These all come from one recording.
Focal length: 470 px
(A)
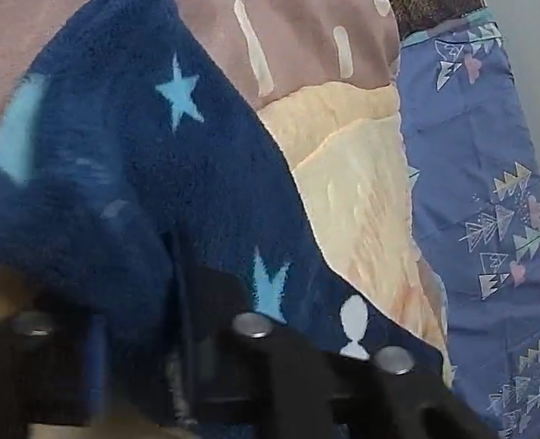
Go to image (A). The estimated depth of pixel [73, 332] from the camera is 8.0 cm.
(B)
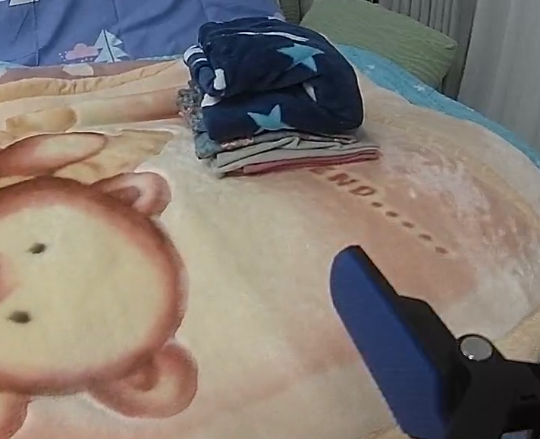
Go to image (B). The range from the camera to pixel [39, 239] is 43.0 cm.
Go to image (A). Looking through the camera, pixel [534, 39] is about 118.3 cm away.
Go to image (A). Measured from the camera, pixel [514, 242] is 122.8 cm away.
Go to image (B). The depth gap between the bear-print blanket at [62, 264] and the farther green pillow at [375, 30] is 79.4 cm.
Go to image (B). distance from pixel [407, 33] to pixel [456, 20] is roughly 19.7 cm
